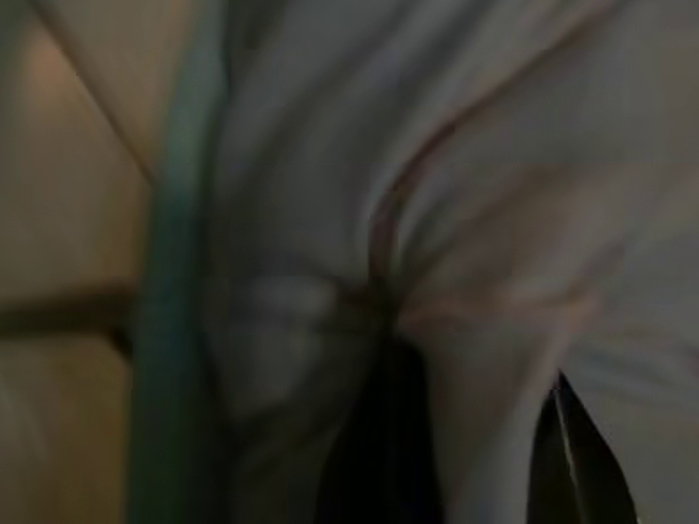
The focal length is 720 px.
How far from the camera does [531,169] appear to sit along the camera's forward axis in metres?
0.109

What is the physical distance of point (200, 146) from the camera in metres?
0.127

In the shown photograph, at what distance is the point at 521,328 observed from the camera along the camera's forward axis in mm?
82

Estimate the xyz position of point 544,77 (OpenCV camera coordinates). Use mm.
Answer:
(33, -32, 120)

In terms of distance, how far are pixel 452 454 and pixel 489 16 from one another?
3.19 inches

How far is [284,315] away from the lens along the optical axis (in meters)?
0.111

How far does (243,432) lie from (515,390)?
52 mm

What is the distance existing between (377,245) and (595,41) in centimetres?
5.7

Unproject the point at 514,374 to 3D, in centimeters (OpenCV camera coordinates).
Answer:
(1.8, 1.2, 7.6)

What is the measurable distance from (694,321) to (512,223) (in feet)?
0.121

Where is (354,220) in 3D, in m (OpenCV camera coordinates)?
(0.001, -0.006, 0.109)

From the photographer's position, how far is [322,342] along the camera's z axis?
0.352 ft

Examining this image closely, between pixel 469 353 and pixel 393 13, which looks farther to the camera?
pixel 393 13

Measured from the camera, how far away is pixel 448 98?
0.379ft

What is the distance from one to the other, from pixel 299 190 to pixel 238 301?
2.0 cm

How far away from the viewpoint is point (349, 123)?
11.7 cm

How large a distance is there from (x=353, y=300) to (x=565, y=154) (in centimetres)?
4.0

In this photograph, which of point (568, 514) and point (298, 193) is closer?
point (568, 514)

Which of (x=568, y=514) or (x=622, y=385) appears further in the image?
(x=622, y=385)

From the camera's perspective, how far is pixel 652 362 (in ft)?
0.351

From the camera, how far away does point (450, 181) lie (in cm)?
10.8
